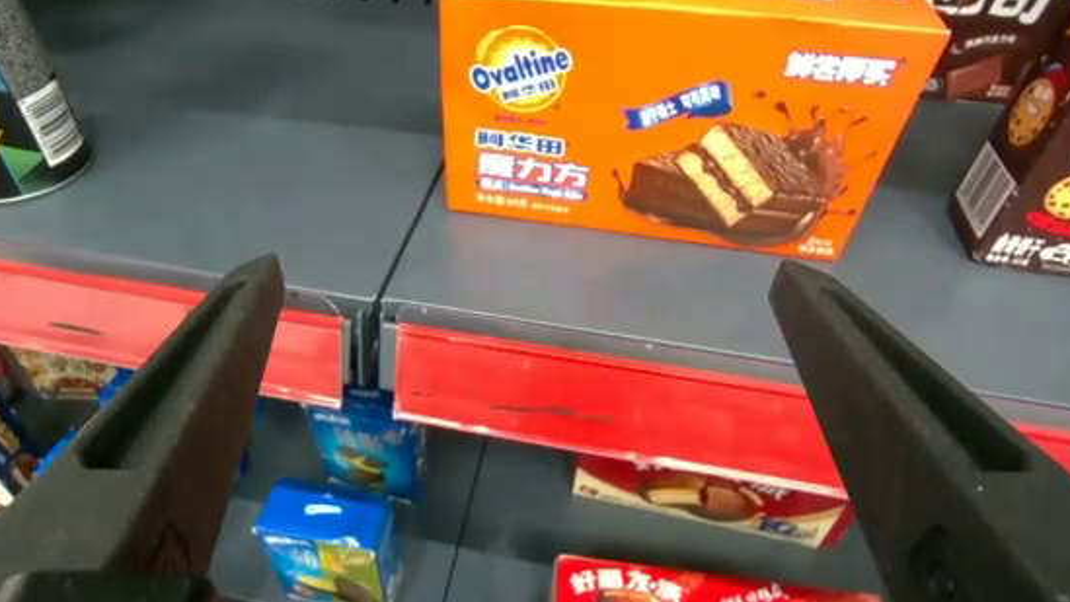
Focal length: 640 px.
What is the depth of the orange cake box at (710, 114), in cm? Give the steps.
True span ≈ 17.2 cm
Opposite edges: (443, 95), (900, 128)
Span in the image = sqrt((900 - 443)^2 + (128 - 95)^2) = 458 px
Depth = focal length * true span / span in the image = 640 * 17.2 / 458 = 24.0 cm
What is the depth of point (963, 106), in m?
0.374
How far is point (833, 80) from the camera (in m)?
0.222
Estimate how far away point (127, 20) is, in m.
0.485
